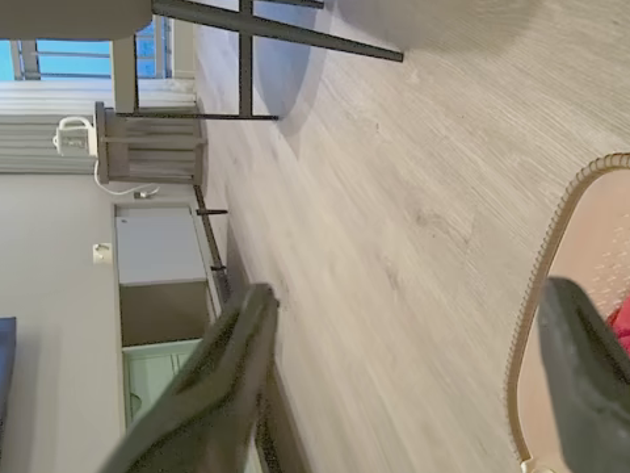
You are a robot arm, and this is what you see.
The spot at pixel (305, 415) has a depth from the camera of 1920 millimeters.
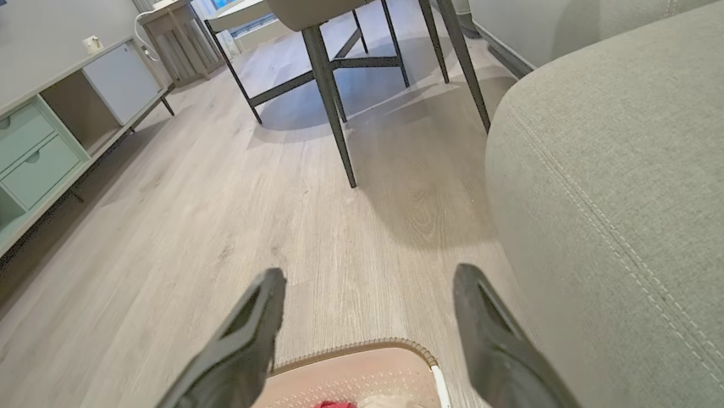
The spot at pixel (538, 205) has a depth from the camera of 398 millimeters.
